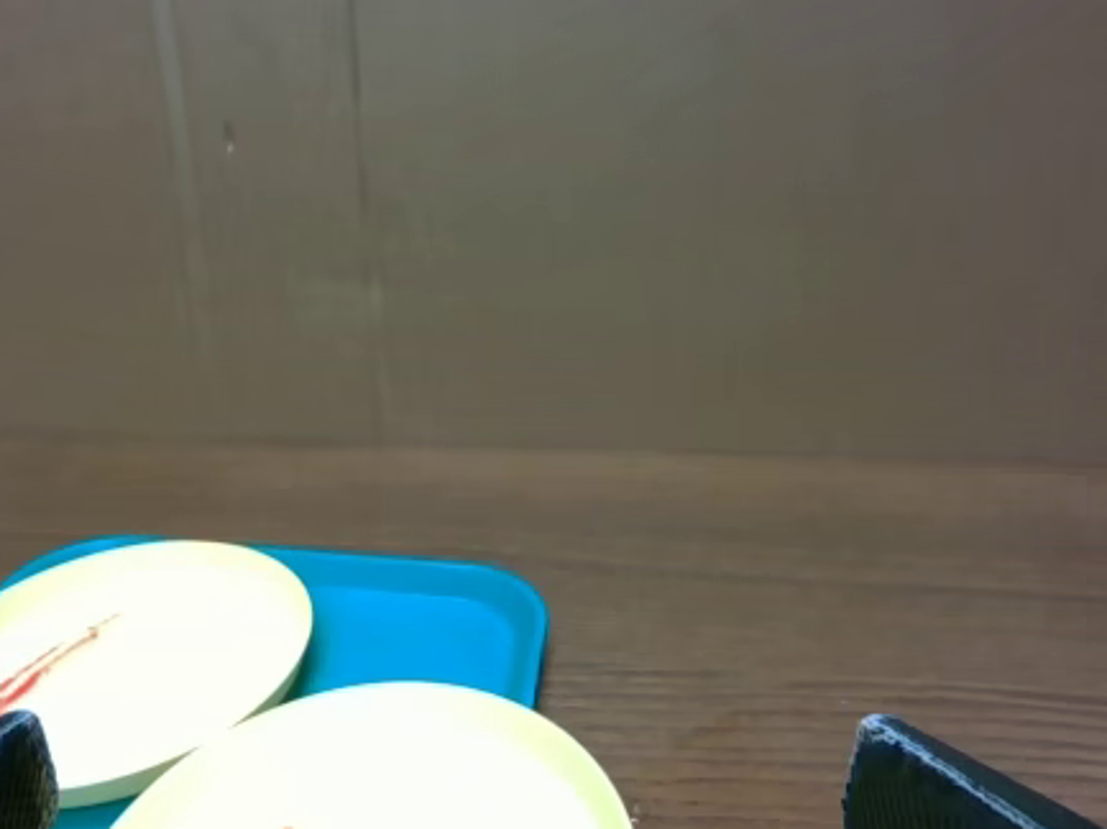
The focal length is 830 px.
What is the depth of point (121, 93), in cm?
58.8
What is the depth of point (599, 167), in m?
0.545
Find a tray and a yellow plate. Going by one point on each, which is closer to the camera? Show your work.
Tray: pixel (420, 620), depth ≈ 42.7 cm
Yellow plate: pixel (397, 802), depth ≈ 31.0 cm
Depths: 31.0 < 42.7
Closer to the camera: yellow plate
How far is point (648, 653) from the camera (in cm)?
39.9
